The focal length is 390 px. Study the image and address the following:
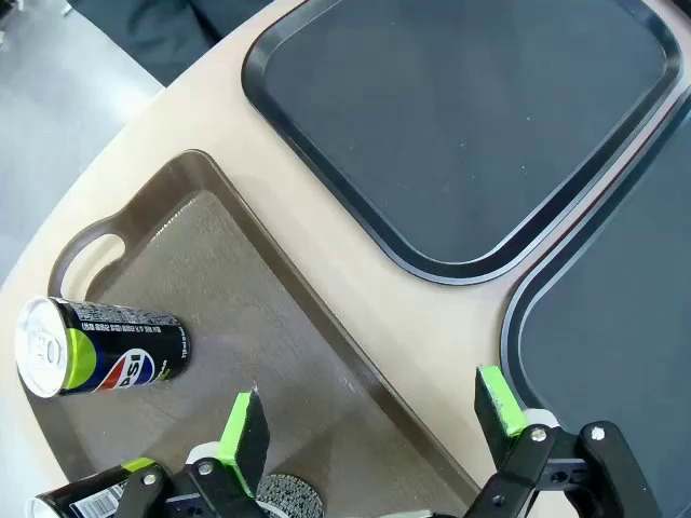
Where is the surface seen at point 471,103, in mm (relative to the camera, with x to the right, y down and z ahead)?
(87, -113, 248)

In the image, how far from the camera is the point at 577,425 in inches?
8.20

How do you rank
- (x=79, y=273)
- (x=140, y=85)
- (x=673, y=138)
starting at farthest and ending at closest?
(x=140, y=85)
(x=79, y=273)
(x=673, y=138)

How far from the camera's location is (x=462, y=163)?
244 millimetres

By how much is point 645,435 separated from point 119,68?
1.596m

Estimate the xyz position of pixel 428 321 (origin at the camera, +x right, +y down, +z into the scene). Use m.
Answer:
(0.051, 0.035, 0.237)

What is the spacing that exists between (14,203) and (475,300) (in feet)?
5.478

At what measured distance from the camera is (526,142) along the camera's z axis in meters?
0.238

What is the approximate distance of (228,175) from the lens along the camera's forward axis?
0.901ft

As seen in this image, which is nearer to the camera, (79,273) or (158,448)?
(158,448)

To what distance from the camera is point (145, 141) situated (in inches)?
11.59

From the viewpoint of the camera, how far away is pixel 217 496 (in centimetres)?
8.2

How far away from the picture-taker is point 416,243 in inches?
9.53

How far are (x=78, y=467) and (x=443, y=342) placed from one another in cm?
32.8

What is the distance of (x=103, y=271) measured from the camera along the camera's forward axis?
0.929 ft

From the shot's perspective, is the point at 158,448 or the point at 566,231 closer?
the point at 566,231

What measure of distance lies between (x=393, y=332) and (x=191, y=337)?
0.461 feet

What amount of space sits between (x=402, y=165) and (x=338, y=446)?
0.187m

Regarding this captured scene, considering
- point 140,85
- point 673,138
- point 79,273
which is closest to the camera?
point 673,138

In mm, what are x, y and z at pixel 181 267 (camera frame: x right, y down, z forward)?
(-119, 2, 269)

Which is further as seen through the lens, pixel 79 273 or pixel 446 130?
pixel 79 273

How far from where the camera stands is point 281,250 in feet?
0.837

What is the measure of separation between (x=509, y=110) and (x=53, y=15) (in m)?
2.257
